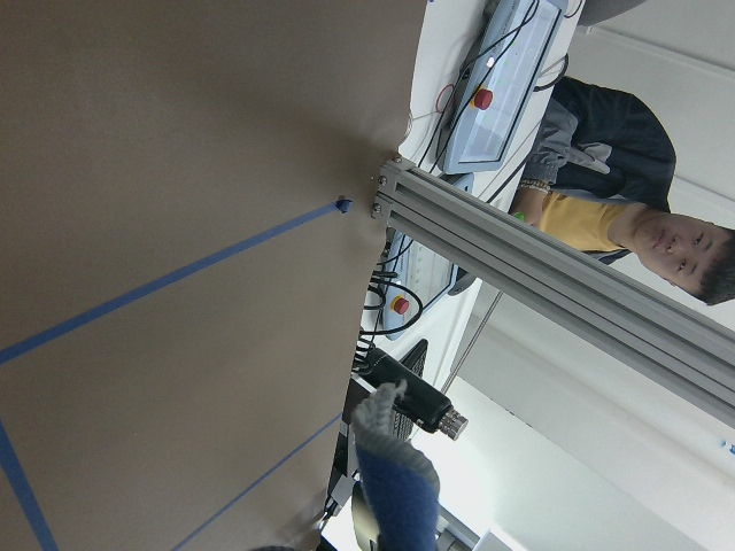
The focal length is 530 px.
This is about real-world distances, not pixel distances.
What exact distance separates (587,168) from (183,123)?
1210 millimetres

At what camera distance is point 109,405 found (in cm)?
41.7

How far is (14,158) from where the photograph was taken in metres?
0.272

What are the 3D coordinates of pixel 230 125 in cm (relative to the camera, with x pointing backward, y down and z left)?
(-36.8, -10.5, 9.5)

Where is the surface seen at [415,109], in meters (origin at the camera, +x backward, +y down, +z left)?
(-0.738, -0.234, -0.065)

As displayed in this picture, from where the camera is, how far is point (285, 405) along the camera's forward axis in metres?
0.656

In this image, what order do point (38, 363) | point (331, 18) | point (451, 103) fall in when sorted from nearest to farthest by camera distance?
point (38, 363) → point (331, 18) → point (451, 103)

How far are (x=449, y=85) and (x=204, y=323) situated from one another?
51.7 cm

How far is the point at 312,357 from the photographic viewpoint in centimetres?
64.7

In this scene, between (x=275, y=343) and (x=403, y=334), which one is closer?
(x=275, y=343)

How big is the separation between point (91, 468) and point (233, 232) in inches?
8.97

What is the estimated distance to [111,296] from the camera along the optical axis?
365 millimetres

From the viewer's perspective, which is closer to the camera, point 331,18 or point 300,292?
point 331,18

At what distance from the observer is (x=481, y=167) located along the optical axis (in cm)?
92.7

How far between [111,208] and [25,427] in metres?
0.168

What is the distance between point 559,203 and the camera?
4.550 feet

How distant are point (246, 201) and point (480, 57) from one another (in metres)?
0.481

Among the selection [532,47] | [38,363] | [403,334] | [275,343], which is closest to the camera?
[38,363]

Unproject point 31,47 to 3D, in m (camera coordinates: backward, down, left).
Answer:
(-0.252, -0.110, 0.160)

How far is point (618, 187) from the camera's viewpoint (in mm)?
1338

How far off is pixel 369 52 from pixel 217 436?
410mm

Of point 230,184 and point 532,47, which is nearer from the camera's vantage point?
point 230,184

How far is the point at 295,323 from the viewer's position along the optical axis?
57.4 centimetres
